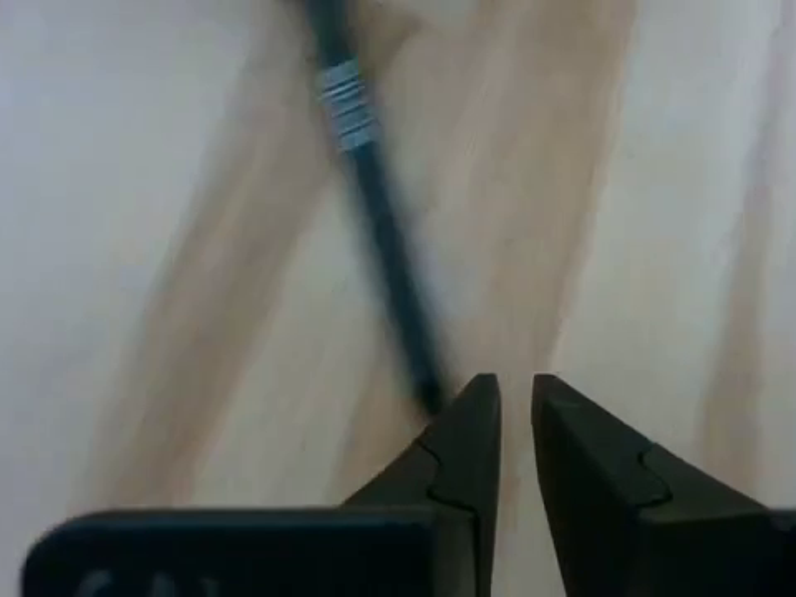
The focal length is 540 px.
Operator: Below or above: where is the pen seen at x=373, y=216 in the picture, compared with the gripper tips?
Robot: above
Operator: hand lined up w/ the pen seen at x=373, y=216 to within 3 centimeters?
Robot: no
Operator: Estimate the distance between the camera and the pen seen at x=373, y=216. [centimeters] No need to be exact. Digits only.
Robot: 12
